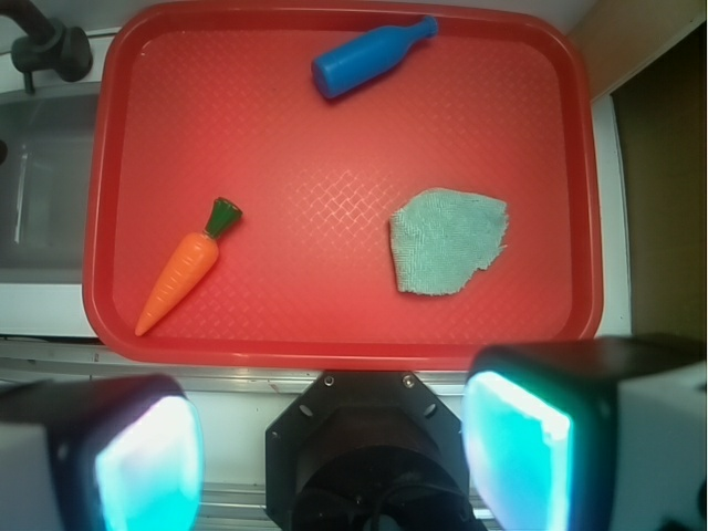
Locate a carrot with one point.
(181, 274)

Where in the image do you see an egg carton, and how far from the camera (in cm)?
I can't tell, because I don't see any egg carton.

